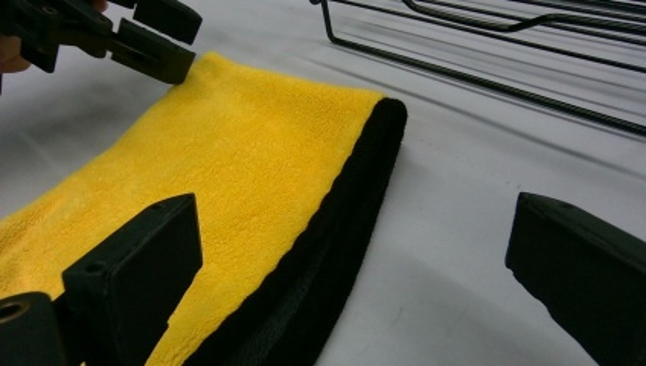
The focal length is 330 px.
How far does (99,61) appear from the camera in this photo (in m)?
0.286

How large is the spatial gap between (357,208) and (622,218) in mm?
110

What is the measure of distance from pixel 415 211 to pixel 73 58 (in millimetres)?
327

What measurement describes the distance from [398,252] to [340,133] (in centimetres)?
6.3

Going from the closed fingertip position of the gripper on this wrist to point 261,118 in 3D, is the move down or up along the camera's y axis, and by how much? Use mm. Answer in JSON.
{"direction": "up", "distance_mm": 43}

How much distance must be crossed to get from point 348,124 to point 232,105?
76 mm

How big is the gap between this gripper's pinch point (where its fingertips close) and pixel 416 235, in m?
0.051

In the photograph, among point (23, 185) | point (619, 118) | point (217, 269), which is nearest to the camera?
point (217, 269)

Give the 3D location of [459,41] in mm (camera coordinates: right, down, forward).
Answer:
(92, -94, 221)

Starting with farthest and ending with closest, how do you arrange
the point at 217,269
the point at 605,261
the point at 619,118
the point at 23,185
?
the point at 23,185 → the point at 619,118 → the point at 217,269 → the point at 605,261

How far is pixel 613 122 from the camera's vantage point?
16.3 cm

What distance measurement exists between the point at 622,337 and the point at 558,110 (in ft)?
0.484

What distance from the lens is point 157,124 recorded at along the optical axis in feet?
0.652

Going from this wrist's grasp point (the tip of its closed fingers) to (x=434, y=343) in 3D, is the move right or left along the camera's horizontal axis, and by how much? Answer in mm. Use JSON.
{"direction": "right", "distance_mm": 33}

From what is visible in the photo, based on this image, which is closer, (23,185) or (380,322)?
(380,322)

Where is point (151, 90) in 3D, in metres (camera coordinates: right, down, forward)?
(-0.127, -0.069, 0.246)

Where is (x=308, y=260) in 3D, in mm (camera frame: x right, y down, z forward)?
(-6, 33, 142)

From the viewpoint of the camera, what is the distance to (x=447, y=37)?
0.226 meters

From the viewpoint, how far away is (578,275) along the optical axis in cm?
7.0

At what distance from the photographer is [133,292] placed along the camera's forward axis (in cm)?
6.2

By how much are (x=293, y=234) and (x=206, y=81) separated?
0.411 feet

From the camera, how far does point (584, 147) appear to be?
0.159 m

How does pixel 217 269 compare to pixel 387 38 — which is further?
pixel 387 38

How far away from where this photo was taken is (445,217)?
0.150 metres

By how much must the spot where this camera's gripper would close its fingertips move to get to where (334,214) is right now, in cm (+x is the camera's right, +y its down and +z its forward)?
(-0.3, 0.7, 3.5)

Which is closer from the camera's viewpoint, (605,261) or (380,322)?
(605,261)

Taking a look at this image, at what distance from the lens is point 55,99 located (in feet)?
0.854
